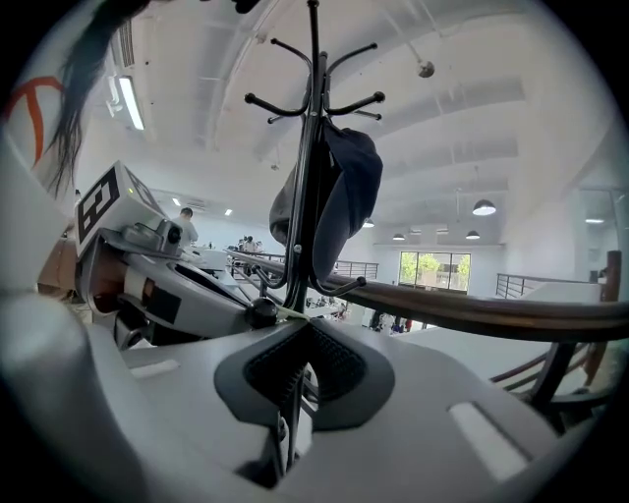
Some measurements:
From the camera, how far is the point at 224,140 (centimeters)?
It's 257.9 centimeters away.

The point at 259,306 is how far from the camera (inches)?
Its depth is about 3.6 inches.

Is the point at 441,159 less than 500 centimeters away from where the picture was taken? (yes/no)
yes

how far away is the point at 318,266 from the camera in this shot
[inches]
I'd say 6.5 inches.

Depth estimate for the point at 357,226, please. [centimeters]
It's 19.1 centimeters away.

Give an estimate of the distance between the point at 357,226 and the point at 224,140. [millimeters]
~3900 millimeters

